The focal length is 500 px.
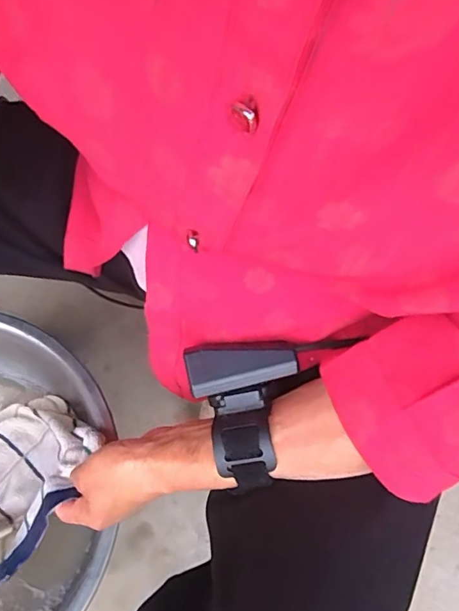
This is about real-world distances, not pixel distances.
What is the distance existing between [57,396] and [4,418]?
0.196ft

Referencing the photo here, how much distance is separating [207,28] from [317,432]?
202mm

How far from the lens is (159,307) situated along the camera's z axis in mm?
345

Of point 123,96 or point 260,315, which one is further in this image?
point 260,315

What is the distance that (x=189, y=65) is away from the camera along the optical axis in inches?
7.53

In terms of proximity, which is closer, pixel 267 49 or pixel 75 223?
pixel 267 49

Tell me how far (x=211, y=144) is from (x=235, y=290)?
0.401ft

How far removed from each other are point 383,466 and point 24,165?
0.335m

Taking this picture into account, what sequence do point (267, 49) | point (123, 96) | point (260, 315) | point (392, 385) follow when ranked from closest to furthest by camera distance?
point (267, 49) < point (123, 96) < point (392, 385) < point (260, 315)

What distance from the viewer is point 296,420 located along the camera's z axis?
0.293 m

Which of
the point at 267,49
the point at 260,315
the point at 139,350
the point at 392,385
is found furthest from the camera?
the point at 139,350

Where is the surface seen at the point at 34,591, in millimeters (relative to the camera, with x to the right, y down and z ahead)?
(-183, 270, 415)

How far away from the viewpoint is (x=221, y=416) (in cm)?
31.3

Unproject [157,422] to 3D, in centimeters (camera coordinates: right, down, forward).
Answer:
(-10.3, 17.1, 69.5)

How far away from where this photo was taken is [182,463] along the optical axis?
0.981ft

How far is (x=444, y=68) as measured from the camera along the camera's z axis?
0.546 feet

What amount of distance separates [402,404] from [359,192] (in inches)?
4.75

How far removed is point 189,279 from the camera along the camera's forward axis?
326 millimetres

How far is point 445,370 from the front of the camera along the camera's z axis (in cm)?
26.1

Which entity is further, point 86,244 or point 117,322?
point 117,322

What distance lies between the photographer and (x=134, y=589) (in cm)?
58.8

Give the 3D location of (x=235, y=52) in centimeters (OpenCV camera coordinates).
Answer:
(0.0, -8.0, 18.0)

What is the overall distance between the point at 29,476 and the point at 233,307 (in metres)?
0.294
